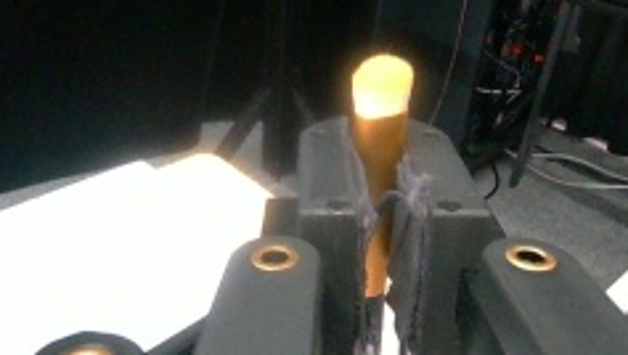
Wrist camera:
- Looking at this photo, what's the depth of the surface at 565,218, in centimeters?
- 175.1 cm
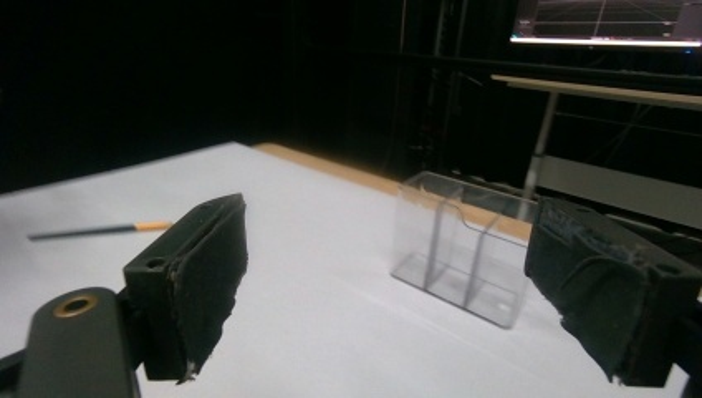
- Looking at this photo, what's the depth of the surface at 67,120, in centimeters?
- 104.5 cm
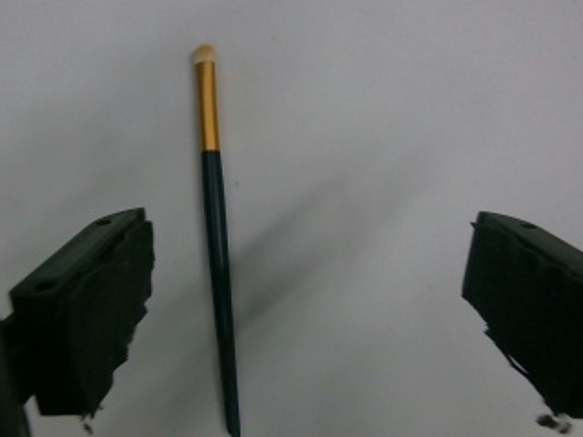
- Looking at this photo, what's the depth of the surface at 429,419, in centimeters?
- 16.4 cm
